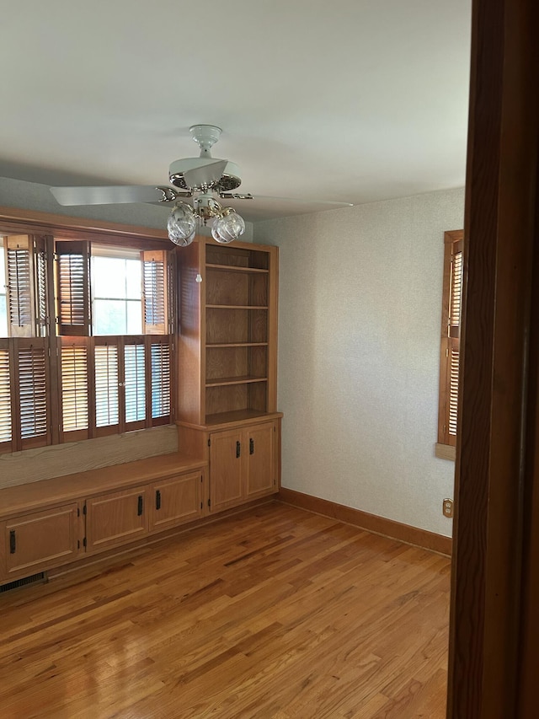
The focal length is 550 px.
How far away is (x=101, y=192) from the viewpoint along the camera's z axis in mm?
2410

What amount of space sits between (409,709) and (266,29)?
274 centimetres

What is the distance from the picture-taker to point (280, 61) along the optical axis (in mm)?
1913

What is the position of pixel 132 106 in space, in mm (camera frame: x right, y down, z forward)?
(-581, -1073, 2328)

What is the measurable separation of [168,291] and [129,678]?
2728mm

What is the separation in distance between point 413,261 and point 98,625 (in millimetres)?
3158

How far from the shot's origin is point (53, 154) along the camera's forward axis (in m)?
3.04

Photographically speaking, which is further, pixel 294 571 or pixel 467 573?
pixel 294 571

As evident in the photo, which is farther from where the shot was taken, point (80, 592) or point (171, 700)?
point (80, 592)

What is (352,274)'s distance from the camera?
4453mm

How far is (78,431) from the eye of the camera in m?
3.97

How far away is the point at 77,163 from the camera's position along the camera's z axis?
3.22 m

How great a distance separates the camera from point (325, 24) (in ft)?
5.50

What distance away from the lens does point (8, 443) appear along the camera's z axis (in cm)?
361

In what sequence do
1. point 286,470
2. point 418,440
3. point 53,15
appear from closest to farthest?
point 53,15 → point 418,440 → point 286,470

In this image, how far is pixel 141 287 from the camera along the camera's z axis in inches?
167

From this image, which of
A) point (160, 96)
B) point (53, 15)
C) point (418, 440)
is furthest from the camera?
point (418, 440)

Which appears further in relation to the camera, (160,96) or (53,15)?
(160,96)

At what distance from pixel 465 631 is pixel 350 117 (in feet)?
7.41

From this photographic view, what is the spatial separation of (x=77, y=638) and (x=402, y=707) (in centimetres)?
170

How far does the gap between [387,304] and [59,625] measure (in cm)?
306

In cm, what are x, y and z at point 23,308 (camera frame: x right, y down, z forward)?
(-162, -34, 361)

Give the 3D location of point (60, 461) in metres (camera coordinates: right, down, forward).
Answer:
(-1.50, 0.73, 3.94)
